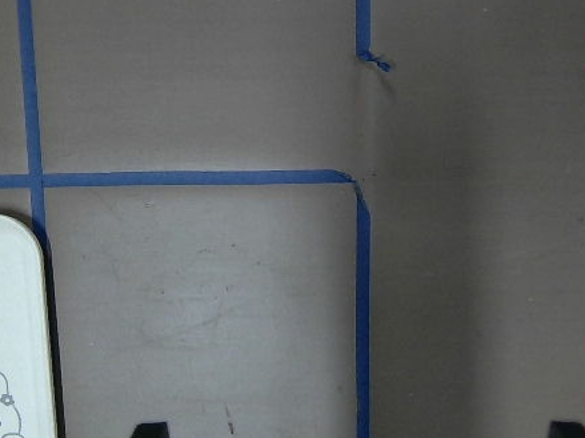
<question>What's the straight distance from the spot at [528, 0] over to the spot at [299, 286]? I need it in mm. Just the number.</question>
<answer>263</answer>
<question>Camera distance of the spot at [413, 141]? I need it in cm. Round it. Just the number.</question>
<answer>45</answer>
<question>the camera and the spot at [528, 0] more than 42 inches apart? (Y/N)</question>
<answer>N</answer>
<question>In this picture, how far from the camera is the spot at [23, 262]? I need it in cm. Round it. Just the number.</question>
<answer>47</answer>
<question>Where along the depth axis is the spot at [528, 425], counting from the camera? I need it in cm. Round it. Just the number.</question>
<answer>47</answer>
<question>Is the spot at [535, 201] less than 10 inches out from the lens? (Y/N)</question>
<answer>N</answer>
